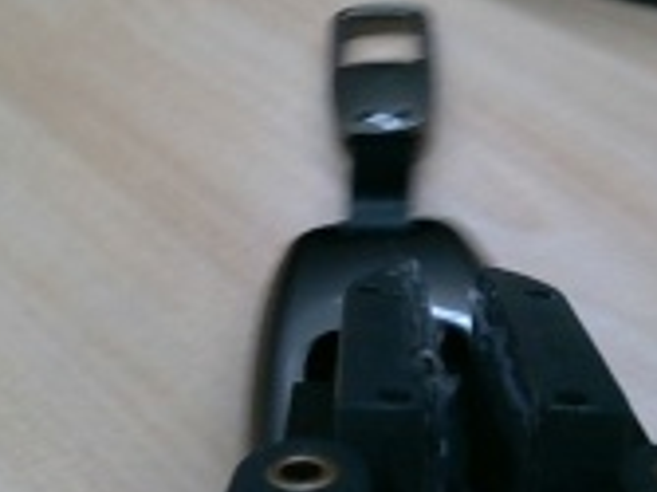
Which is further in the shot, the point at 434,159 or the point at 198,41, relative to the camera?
the point at 198,41

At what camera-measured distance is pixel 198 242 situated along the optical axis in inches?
6.07

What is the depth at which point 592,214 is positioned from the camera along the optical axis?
0.493ft

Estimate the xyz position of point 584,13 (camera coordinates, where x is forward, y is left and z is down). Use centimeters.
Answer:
(18.5, -5.5, -5.0)

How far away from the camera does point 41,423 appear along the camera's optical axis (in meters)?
0.134

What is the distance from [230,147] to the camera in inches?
6.63

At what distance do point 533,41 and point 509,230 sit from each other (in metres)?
0.051

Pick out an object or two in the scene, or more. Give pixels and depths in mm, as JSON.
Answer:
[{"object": "metal clasp", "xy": [383, 57], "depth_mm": 180}]

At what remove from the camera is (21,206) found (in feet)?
0.535

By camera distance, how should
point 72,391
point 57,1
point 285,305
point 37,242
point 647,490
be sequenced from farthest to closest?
point 57,1, point 37,242, point 72,391, point 285,305, point 647,490

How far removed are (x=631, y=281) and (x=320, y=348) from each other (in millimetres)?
66

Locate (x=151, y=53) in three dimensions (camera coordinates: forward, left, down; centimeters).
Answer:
(18.8, 3.7, -4.1)

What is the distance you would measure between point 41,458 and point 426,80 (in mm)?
94

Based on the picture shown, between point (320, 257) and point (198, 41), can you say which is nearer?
point (320, 257)

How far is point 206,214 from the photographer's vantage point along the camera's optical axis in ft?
0.518

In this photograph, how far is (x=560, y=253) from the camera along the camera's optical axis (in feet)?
0.478

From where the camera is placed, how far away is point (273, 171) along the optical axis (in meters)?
0.163

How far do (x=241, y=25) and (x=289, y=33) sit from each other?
0.036 feet
